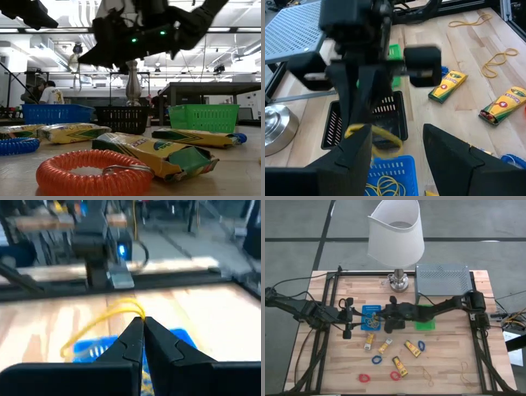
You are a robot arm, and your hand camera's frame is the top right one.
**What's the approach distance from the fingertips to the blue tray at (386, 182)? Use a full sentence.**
Ignoring sideways offset, the blue tray at (386, 182) is ahead of the fingertips along the tool axis by 0.133 m.

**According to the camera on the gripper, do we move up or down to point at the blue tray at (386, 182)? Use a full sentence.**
To aim directly at the blue tray at (386, 182), the end effector must shift, in its own camera frame, down.

